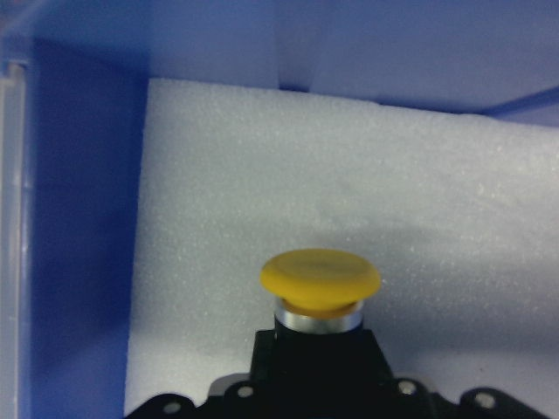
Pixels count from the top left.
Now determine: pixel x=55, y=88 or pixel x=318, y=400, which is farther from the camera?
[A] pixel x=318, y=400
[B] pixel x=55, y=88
[B]

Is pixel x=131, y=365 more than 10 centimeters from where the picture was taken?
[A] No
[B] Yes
[B]

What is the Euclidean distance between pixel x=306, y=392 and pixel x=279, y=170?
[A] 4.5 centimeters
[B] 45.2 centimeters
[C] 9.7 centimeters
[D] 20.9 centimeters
[C]

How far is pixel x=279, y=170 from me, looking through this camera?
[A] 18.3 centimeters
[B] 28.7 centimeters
[A]

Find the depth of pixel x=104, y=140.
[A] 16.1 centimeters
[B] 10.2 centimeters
[A]

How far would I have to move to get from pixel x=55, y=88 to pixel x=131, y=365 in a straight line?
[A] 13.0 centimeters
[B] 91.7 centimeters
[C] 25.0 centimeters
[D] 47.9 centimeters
[A]

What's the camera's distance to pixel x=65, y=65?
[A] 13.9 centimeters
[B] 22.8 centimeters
[A]

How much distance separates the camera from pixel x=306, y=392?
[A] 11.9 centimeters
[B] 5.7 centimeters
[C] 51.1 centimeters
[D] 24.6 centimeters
[A]

